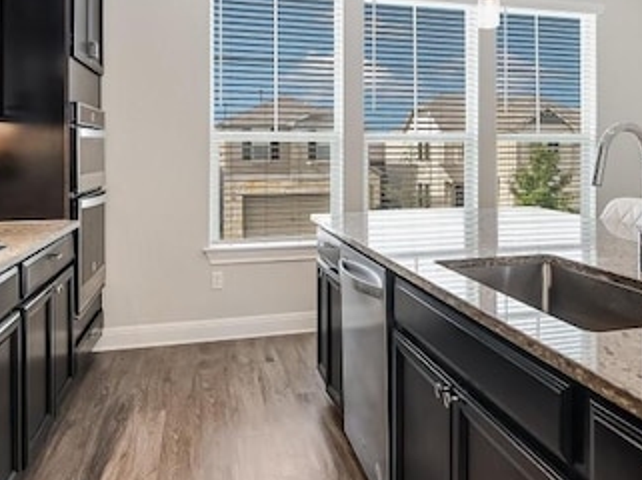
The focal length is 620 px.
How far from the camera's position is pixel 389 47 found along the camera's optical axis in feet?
14.3

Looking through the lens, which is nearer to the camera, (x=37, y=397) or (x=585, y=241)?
(x=585, y=241)

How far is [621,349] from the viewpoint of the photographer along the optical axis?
1045mm

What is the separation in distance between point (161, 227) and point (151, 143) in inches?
21.6

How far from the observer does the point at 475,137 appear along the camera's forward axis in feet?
15.2

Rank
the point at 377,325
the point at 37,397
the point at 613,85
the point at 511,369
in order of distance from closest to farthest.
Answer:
the point at 511,369 < the point at 377,325 < the point at 37,397 < the point at 613,85

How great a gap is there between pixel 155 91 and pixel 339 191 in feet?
4.64

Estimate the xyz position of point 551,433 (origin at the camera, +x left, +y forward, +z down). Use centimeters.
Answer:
(-41, 112, 34)

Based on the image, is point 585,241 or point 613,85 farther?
point 613,85

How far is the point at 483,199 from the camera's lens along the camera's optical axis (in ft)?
15.5

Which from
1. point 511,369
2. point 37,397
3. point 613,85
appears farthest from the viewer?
point 613,85

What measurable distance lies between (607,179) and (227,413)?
3.62 meters

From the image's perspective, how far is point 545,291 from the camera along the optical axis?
6.49 ft

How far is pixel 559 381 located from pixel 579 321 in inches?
33.3

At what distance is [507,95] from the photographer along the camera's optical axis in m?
4.67

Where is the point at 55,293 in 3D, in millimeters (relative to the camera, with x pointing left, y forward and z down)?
(1113, 2804, 202)

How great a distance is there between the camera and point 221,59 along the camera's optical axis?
413 centimetres

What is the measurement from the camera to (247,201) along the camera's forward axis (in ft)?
14.3

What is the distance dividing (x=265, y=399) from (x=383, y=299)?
4.86 ft

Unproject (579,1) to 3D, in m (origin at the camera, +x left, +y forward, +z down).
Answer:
(-2.12, 4.64, -1.96)

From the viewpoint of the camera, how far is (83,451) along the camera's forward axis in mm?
2847

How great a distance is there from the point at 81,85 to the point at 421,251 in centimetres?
218

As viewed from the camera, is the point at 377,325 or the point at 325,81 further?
the point at 325,81
